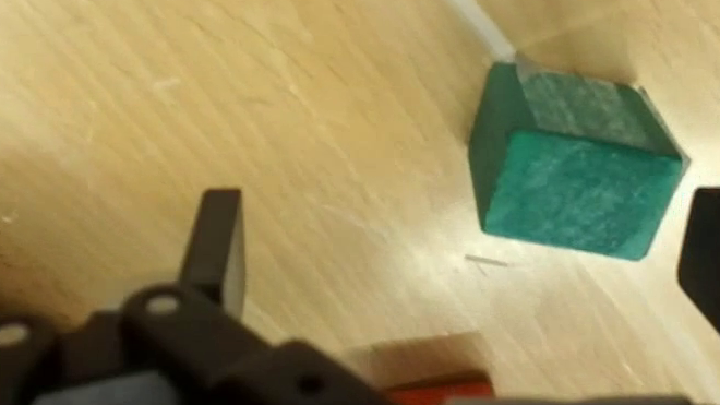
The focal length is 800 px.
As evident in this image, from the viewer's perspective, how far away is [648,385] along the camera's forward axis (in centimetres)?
25.6

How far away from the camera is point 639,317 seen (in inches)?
9.52

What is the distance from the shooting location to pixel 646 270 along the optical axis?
23.3cm

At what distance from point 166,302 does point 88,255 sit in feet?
0.447

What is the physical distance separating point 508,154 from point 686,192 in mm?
79

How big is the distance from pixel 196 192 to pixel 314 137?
0.126 ft

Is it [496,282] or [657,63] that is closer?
[657,63]

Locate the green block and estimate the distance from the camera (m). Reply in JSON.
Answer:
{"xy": [583, 190], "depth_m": 0.170}

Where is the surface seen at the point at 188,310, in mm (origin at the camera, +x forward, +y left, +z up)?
(111, 24, -15)

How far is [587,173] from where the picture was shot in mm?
168

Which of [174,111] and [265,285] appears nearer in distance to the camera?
[174,111]

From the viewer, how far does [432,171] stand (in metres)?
0.219

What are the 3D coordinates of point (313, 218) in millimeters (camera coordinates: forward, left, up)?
(228, 13, -5)

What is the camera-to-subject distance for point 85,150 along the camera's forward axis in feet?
0.718

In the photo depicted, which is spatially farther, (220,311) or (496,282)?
(496,282)

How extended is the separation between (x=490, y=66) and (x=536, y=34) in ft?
0.044

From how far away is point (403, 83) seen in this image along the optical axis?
20.5cm

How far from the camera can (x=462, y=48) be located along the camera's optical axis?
0.658ft
